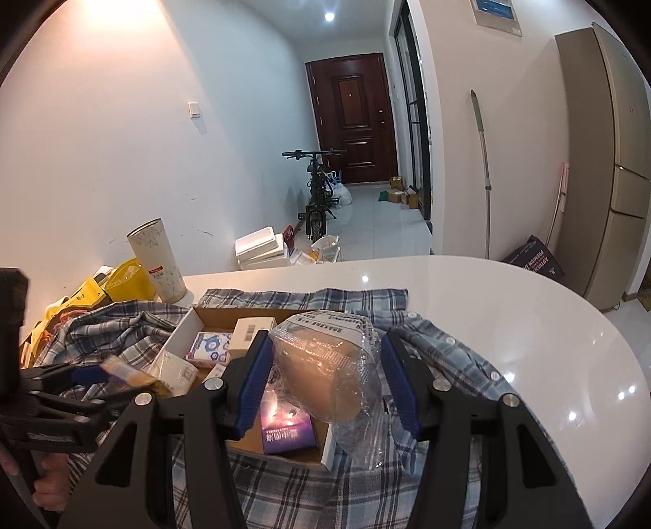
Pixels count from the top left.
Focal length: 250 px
(1) Point (507,208) and point (280,91): which is further from the camera?
Solution: Point (280,91)
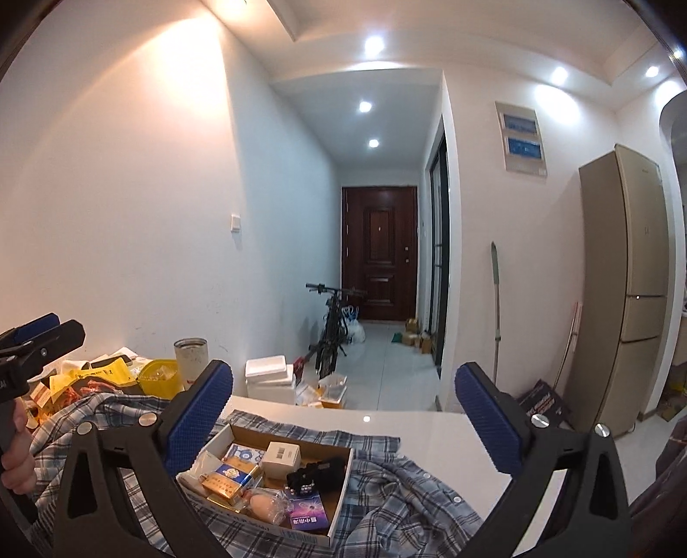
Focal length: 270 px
(2) Point (417,503) and point (218,120): which is further from the camera?
Solution: Point (218,120)
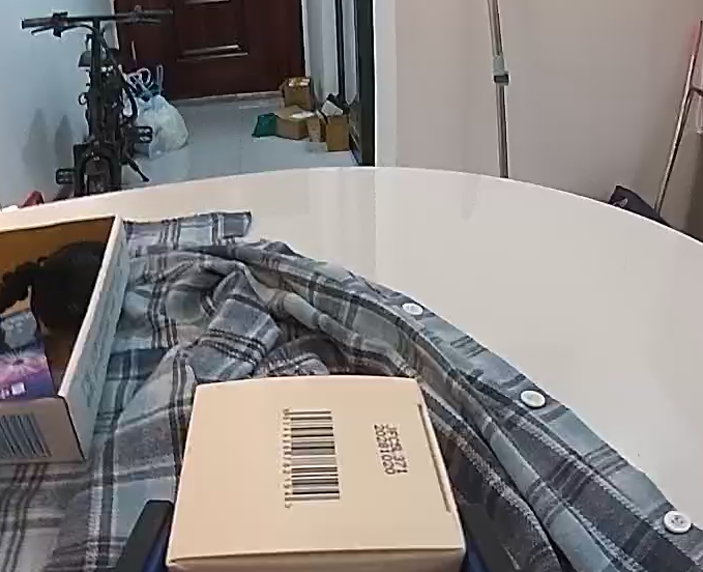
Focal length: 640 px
(3) Point (384,498) and point (291,119): which is further from the camera?
Solution: Point (291,119)
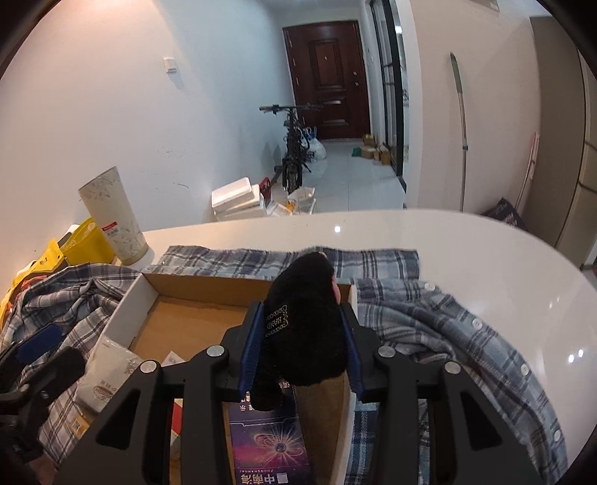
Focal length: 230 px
(4) Point (314,356) and point (424,202): which is further from the camera?
Solution: Point (424,202)
